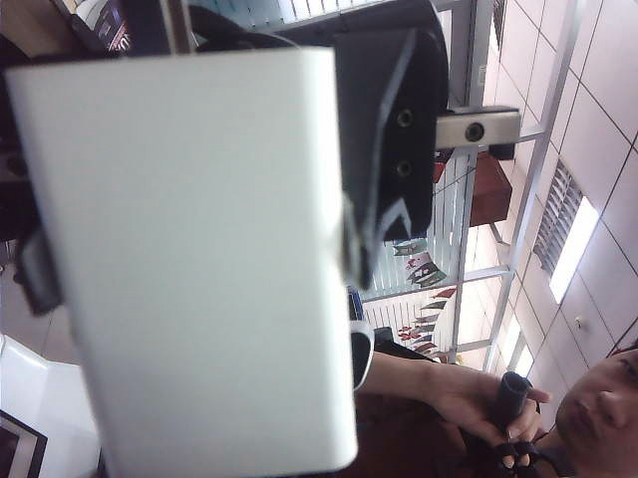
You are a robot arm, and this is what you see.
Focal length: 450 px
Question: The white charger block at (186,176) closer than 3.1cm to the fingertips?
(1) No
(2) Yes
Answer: (1)

